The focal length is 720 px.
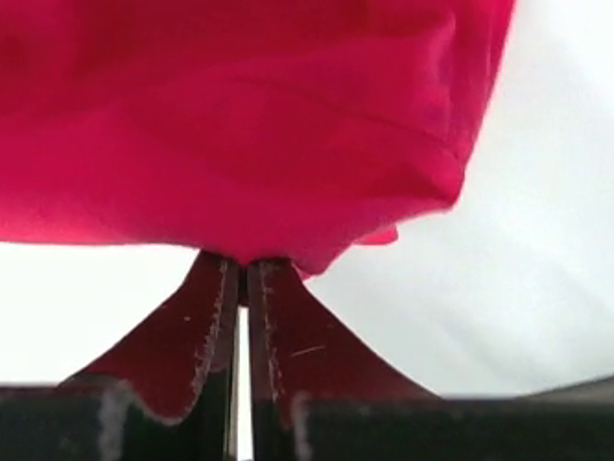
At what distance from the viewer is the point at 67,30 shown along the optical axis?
188mm

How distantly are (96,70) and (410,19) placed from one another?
8.7 cm

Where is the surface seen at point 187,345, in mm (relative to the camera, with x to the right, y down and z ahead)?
(-16, 15, 92)

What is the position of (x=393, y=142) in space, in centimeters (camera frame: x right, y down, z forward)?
(2.3, -2.4, 19.3)

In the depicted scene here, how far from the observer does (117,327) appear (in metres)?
0.340

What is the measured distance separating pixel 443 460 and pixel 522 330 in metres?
0.271

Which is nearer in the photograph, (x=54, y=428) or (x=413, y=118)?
(x=54, y=428)

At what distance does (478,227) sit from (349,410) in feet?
0.752

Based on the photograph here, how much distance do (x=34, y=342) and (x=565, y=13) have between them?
0.983ft

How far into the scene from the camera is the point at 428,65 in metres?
0.185

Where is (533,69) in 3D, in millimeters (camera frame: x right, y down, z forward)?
(66, -48, 210)

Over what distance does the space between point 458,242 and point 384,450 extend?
235 millimetres

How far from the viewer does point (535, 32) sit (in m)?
0.201

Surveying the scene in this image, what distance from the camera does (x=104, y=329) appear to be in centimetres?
34.3

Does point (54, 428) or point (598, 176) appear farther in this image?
point (598, 176)

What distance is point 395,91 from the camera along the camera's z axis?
187mm

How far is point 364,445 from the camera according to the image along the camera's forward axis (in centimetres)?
3.4

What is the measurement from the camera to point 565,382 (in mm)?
308

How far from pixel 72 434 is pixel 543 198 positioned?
22.9cm

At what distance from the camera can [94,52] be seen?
0.189 metres
